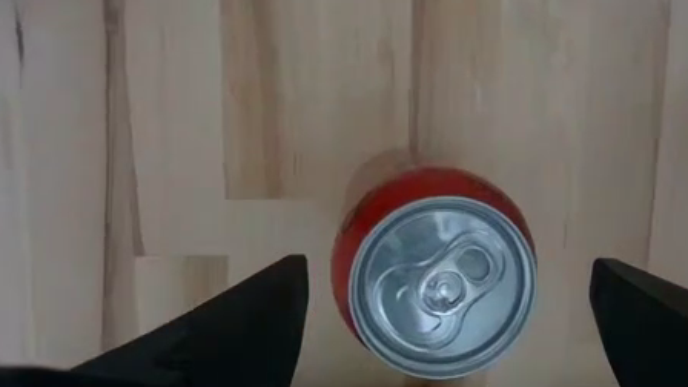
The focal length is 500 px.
Distance from the claw tips to the can at [433, 249] is estimated at 3 cm.
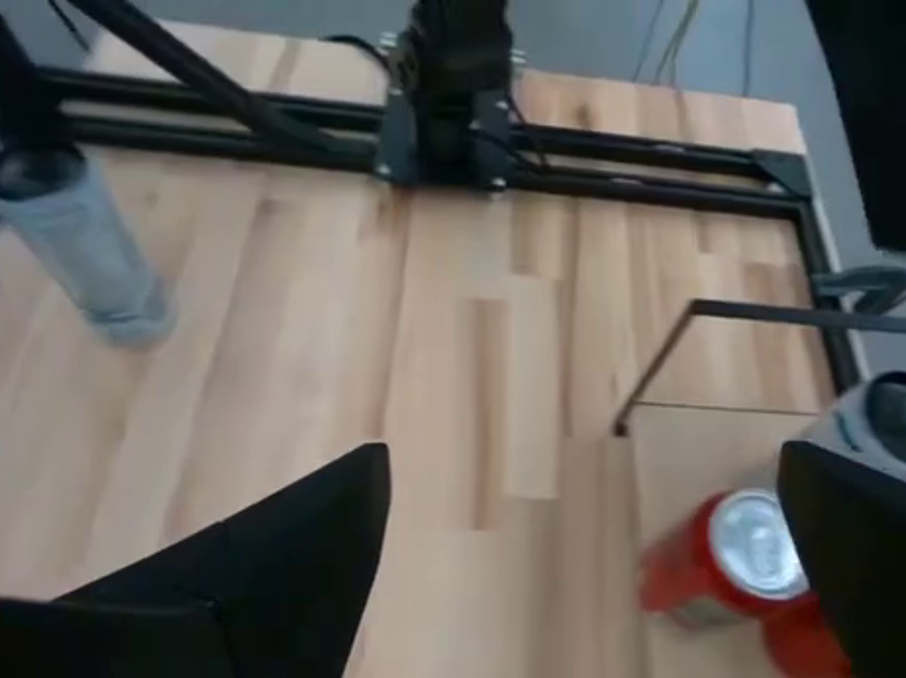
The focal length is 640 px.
Distance from the claw tips to the red can at [722, 571] is estimated at 23 cm.
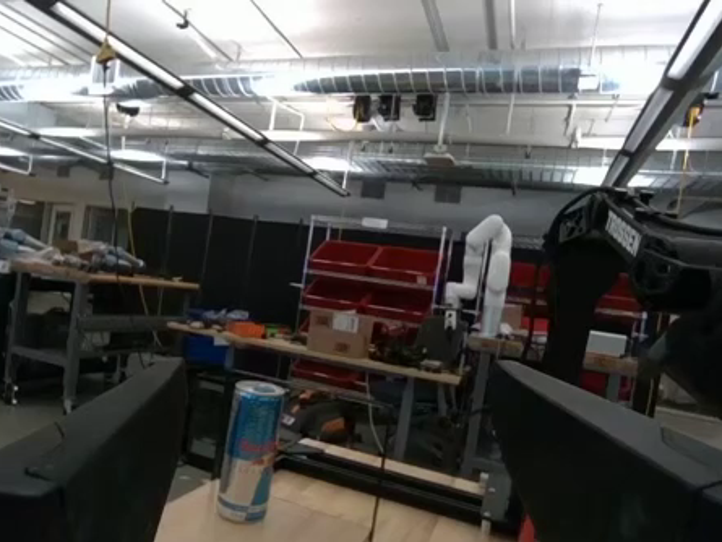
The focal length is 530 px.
Distance from the claw tips to the can is estimated at 44 cm.
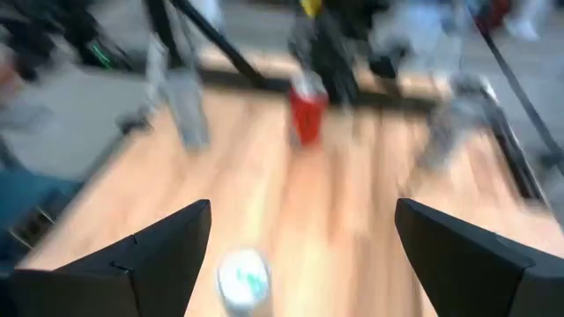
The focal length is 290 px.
Distance from the claw tips to the red canned beverage is estimated at 39 cm.
